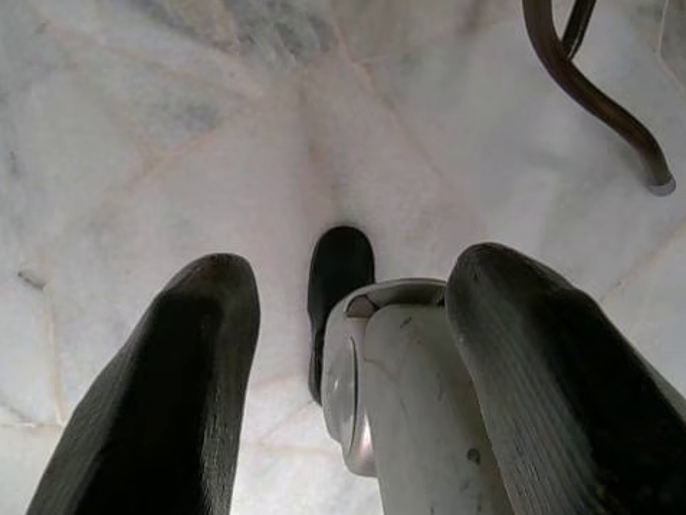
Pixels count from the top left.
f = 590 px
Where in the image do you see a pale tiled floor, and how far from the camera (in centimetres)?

20,144, 65cm

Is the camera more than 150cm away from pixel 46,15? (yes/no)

no

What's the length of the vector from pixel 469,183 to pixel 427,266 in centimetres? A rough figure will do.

11cm

